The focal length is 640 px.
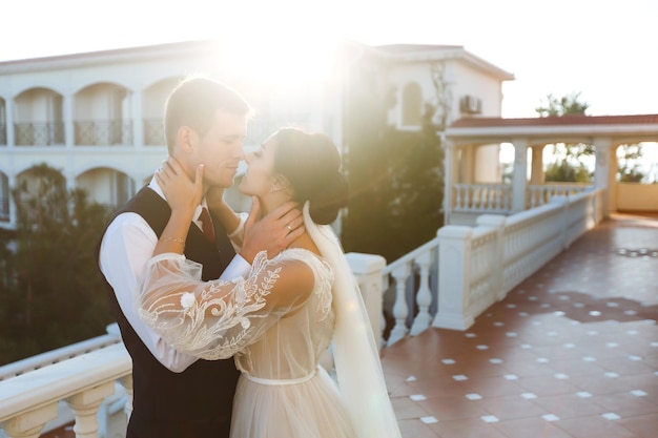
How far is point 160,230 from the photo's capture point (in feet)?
6.68

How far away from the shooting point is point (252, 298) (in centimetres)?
195

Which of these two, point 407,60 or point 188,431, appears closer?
point 188,431

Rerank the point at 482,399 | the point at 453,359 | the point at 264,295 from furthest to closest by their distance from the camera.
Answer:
the point at 453,359 > the point at 482,399 > the point at 264,295

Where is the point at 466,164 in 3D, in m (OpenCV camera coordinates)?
(5.19, -2.07, 24.17)

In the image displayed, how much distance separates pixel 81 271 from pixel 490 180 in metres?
19.2

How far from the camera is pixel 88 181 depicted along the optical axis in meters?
24.5

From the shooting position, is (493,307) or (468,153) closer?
(493,307)

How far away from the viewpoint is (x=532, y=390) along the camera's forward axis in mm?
5422

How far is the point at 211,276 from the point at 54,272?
10.00 metres

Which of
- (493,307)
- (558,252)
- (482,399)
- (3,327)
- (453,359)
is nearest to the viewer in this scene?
(482,399)

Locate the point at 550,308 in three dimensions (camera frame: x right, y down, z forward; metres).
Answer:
(2.97, 1.20, 8.56)

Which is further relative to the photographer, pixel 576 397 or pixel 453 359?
pixel 453 359

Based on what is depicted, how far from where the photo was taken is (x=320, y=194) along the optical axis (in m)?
2.23

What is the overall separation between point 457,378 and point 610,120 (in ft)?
56.2

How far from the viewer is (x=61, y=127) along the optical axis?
24438 mm

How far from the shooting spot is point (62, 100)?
83.4ft

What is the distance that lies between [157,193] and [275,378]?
79 cm

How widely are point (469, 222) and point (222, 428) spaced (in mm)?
19582

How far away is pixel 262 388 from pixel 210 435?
24cm

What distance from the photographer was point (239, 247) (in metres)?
2.66

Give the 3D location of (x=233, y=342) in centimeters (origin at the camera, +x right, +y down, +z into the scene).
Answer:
(-30, 39, 201)

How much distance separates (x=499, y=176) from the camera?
28188 mm
